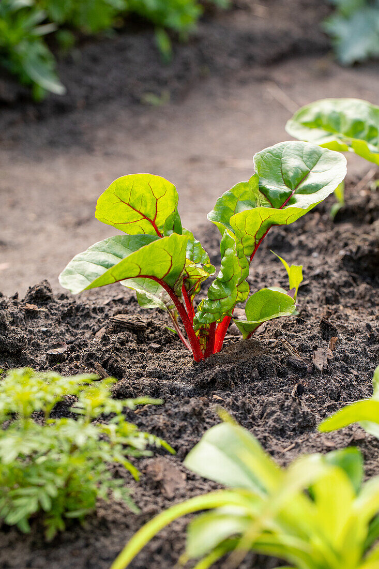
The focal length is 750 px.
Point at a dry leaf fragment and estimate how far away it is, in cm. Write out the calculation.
Location: (166, 476)
Edge pixels: (152, 461), (179, 489)
Apparent size = sqrt((179 - 152)**2 + (489 - 461)**2) = 39 px
True size ~ 2.8 cm
Distance = focal length * true size / apparent size = 750 * 2.8 / 39 = 53.8 cm
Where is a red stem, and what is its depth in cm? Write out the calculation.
Location: (227, 319)
Edge pixels: (213, 352), (269, 227)
Apparent size = sqrt((269 - 213)**2 + (352 - 227)**2) = 137 px
True size ~ 12.0 cm
Distance = focal length * true size / apparent size = 750 * 12.0 / 137 = 65.7 cm
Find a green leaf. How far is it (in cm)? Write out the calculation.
Location: (127, 261)
Edge pixels: (60, 274), (184, 254)
Apparent size = sqrt((184 - 60)**2 + (274 - 254)**2) = 126 px
True size ~ 9.5 cm
Distance = focal length * true size / apparent size = 750 * 9.5 / 126 = 56.5 cm
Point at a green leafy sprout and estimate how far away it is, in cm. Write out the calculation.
Location: (184, 255)
Edge pixels: (73, 292), (344, 176)
Apparent size = sqrt((344 - 73)**2 + (292 - 176)**2) = 295 px
True size ~ 24.3 cm
Distance = focal length * true size / apparent size = 750 * 24.3 / 295 = 61.8 cm
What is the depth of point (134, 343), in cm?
68.8
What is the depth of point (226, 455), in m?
0.479
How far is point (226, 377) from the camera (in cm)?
62.8
